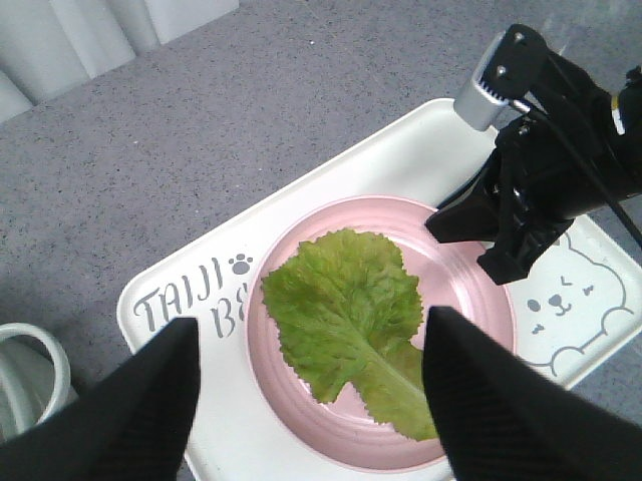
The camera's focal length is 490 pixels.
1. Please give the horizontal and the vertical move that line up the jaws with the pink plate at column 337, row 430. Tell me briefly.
You'd go 2.4 cm right and 21.4 cm down.
